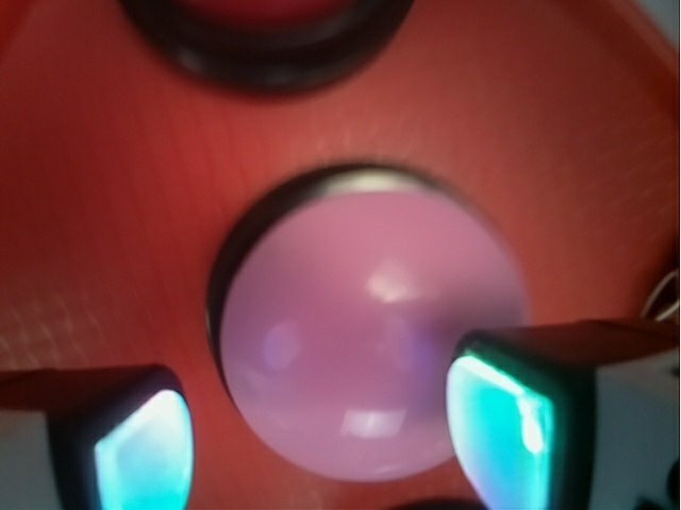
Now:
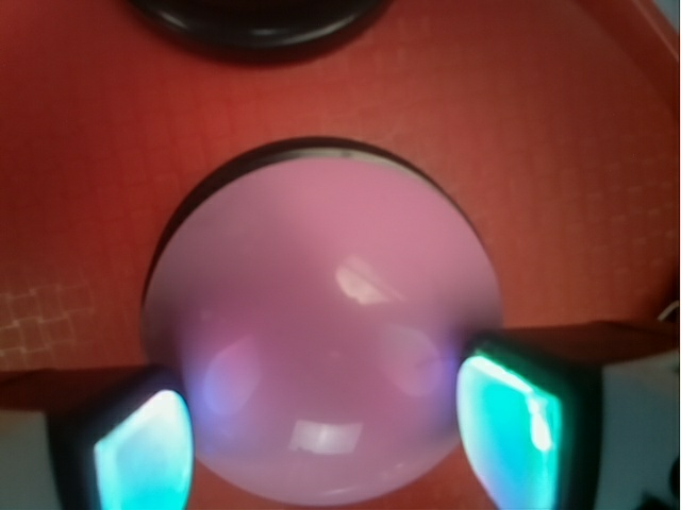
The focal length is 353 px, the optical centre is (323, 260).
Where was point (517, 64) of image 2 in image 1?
[514, 72]
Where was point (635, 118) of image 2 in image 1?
[624, 108]
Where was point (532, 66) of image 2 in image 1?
[527, 73]
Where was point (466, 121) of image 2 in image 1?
[472, 131]
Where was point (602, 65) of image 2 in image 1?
[591, 63]
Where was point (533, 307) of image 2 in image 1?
[545, 290]
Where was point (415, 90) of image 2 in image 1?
[424, 108]
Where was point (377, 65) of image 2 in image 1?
[388, 89]
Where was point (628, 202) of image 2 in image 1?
[622, 186]
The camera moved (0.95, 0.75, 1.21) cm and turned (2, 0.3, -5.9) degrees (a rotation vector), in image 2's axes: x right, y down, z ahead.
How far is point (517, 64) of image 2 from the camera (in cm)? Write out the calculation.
Match in image 1: (514, 72)
Lens distortion: too large to triangulate
Depth ≈ 9.8 cm
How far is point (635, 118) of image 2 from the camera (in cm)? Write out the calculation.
Match in image 1: (624, 108)
Lens distortion: too large to triangulate
Depth ≈ 10.3 cm
